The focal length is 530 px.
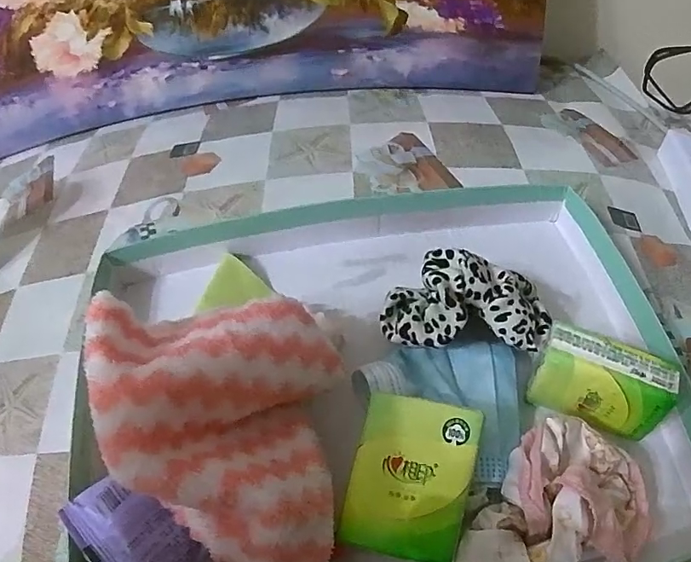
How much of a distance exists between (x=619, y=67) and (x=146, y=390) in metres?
0.56

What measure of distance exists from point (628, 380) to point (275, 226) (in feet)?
0.69

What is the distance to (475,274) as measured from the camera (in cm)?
23.7

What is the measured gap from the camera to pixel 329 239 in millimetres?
321

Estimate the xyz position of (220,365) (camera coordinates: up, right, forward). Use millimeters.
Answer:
(-29, -45, 183)

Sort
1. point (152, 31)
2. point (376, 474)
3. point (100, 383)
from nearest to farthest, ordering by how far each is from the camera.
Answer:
point (100, 383), point (376, 474), point (152, 31)

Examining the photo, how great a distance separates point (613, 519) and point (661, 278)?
0.20 metres

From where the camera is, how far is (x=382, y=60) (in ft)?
1.52

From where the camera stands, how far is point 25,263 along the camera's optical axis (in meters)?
0.35

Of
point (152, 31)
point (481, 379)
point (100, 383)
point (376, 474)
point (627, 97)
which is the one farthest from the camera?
point (627, 97)

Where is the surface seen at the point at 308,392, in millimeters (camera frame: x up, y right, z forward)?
(-45, -15, 210)

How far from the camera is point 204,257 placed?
314mm

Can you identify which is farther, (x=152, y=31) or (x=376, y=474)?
(x=152, y=31)

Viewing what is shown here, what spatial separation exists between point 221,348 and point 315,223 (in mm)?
140

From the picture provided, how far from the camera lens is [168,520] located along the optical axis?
183 mm

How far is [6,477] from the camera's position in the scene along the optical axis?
234mm

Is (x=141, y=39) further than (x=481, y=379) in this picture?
Yes

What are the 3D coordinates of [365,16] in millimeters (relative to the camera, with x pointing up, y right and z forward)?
(247, 13, 440)

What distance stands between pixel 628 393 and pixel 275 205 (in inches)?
9.86

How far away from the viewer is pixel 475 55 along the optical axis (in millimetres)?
457

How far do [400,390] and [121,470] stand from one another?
12.4 cm

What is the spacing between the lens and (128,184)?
1.310 ft

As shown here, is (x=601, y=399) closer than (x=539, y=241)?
Yes
